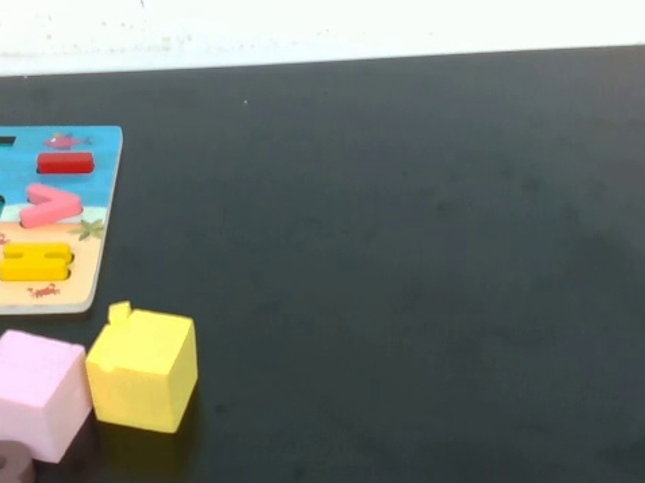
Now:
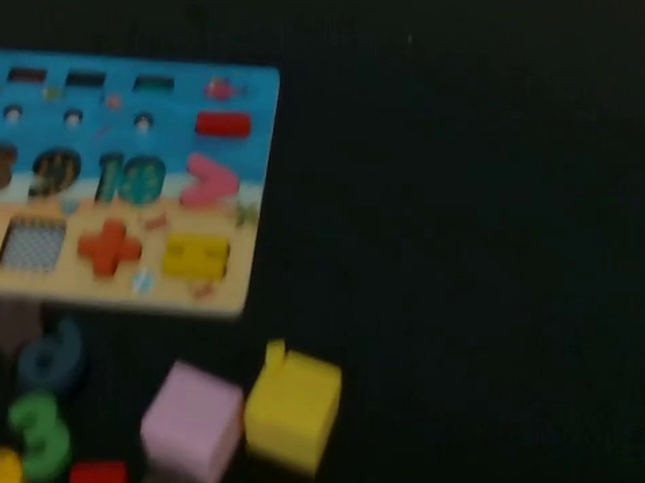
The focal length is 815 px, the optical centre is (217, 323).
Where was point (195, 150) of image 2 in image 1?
[35, 182]
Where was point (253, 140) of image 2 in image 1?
[97, 174]
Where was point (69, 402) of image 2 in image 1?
out of view
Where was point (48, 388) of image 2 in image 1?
out of view
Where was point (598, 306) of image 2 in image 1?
[449, 271]
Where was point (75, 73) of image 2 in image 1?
out of view
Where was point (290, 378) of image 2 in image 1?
[135, 324]
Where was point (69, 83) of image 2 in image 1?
out of view
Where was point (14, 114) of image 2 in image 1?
out of view
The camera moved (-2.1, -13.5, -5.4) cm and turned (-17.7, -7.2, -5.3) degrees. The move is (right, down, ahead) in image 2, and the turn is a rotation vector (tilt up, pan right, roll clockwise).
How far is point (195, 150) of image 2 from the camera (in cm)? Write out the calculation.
Match in image 1: (35, 182)
Lens distortion: small
With the camera's turn undone = (35, 182) rotated by (17.7, 7.2, 5.3) degrees = (154, -109)
Parallax in y = -109 - 150 = -259 px
Pixels from centre = -109 - 323 = -432 px
Depth = (focal length * move down - pixels from centre * move ahead) / parallax = (815 * (-13.5) - (-432) * (-5.4)) / (-259) = (-11002.5 - 2332.8) / (-259) = -13335.3 / (-259) = 51.5 cm
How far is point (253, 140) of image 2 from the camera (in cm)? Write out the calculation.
Match in image 1: (97, 174)
Lens distortion: small
With the camera's turn undone = (97, 174) rotated by (17.7, 7.2, 5.3) degrees = (221, -115)
Parallax in y = -115 - 140 = -255 px
Pixels from centre = -115 - 323 = -438 px
Depth = (focal length * move down - pixels from centre * move ahead) / parallax = (815 * (-13.5) - (-438) * (-5.4)) / (-255) = (-11002.5 - 2365.2) / (-255) = -13367.7 / (-255) = 52.4 cm
